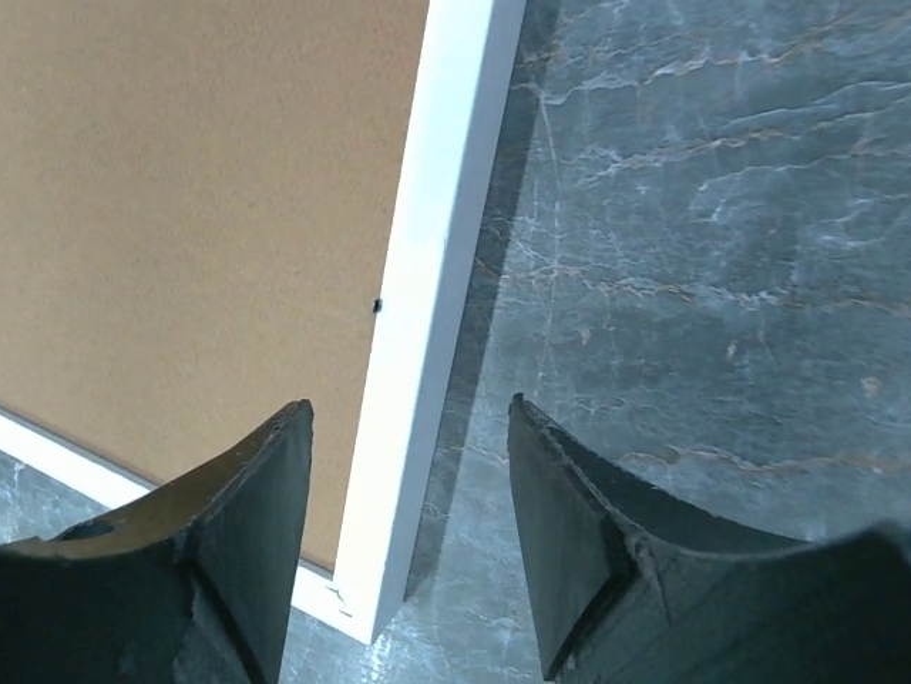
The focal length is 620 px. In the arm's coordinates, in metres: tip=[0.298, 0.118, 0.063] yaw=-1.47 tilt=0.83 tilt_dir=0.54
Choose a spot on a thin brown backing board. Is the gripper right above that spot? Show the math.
Thin brown backing board: at (106, 164)
Where the gripper would land: (482, 371)
Error right in the image ≈ -0.142 m
Error up in the image ≈ 0.070 m
Image right, in the arm's axes = (cos(yaw), sin(yaw)) = (cos(-1.47), sin(-1.47)) = (0.101, -0.995)
Image up, in the arm's axes = (-sin(yaw), cos(yaw)) = (0.995, 0.101)
Move = error right * image right + error up * image up = -0.142 * (0.101, -0.995) + 0.070 * (0.995, 0.101) = (0.055, 0.148) m
New position = tip + move = (0.298, 0.118) + (0.055, 0.148) = (0.353, 0.266) m
Length of the move = sqrt(0.055^2 + 0.148^2) = 0.158 m
Lined up (within 0.02 m)? 0.158 >= 0.02, so no
